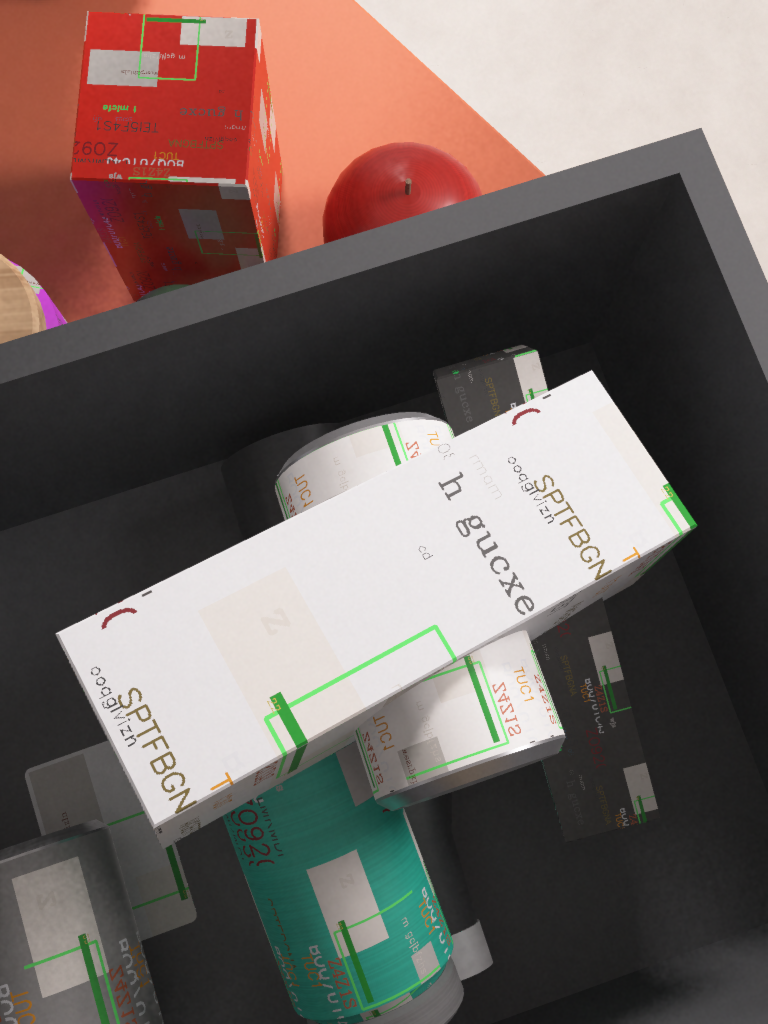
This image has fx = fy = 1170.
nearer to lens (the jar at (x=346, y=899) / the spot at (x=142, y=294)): jar at (x=346, y=899)
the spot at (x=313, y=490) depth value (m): 0.387
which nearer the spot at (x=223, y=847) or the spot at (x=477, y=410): spot at (x=477, y=410)
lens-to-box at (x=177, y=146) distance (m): 0.450
